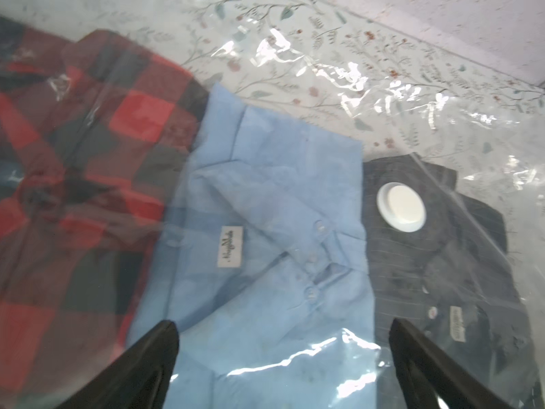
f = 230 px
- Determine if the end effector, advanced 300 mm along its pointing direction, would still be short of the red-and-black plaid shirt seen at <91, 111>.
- no
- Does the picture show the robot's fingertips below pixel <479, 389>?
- No.
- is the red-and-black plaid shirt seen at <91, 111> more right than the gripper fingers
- no
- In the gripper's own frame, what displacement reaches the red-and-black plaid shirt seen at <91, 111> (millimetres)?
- It's 166 mm to the left, 65 mm up and 141 mm forward.
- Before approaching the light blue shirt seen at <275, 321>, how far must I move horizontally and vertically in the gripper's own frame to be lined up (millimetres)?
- In the gripper's frame, pointing the fingers straight at the light blue shirt seen at <275, 321> calls for a shift of 12 mm to the left and 76 mm down.
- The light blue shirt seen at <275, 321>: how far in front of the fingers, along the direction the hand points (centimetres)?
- 6.2 cm or so.
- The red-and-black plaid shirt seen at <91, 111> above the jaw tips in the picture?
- Yes.
